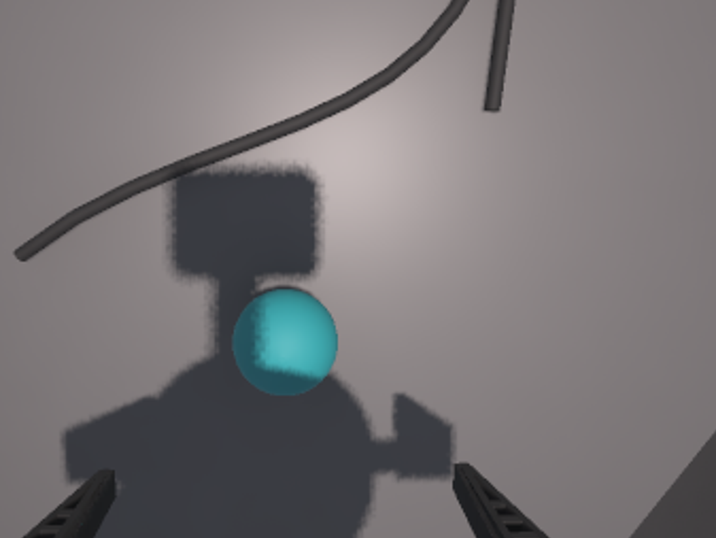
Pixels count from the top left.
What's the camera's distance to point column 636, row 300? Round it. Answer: Depth: 24 cm.
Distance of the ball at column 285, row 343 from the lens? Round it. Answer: It's 18 cm away.
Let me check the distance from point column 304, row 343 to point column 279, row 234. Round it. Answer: roughly 5 cm
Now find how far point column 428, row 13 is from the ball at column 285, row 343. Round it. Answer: Somewhere around 15 cm.
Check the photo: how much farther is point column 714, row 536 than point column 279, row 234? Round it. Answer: About 5 cm.
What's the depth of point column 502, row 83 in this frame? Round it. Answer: 21 cm from the camera.
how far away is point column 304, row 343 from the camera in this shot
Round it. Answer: Roughly 18 cm from the viewpoint.
